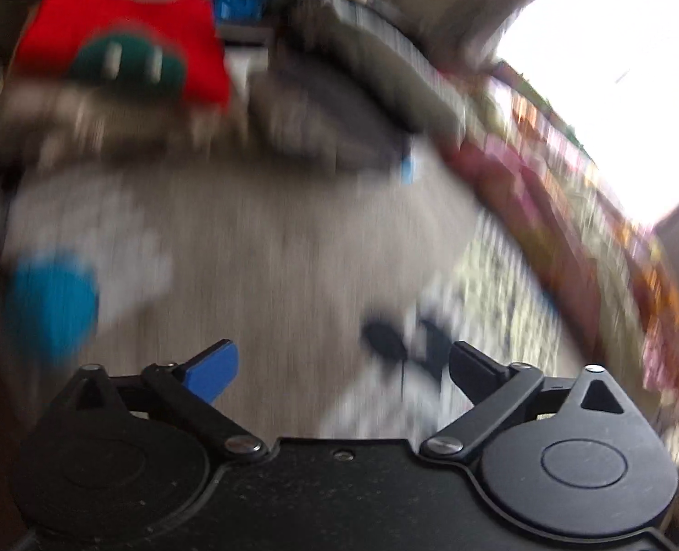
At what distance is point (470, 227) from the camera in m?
0.626

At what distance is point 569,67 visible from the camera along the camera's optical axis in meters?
1.188

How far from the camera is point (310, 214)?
36.1 cm

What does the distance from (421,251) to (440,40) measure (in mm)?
1599

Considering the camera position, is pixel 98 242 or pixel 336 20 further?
pixel 336 20

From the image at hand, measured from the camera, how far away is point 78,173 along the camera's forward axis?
217 mm

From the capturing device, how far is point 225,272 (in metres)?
0.261

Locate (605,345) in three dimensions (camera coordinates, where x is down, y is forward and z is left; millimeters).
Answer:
(190, 680, -697)

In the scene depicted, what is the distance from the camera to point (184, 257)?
24.5cm

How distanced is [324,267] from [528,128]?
3.531 feet

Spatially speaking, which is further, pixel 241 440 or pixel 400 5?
pixel 400 5

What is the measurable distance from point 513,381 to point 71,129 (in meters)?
0.299

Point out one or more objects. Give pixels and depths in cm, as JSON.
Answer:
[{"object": "red knitted garment", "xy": [146, 16], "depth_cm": 20.7}]

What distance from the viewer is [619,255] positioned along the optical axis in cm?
73.3

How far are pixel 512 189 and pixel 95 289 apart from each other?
2.847ft

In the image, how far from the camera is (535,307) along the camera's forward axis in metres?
0.620

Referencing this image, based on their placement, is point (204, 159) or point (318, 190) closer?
point (204, 159)

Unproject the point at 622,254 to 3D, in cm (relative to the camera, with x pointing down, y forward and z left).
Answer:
(-5.5, 74.7, -83.9)
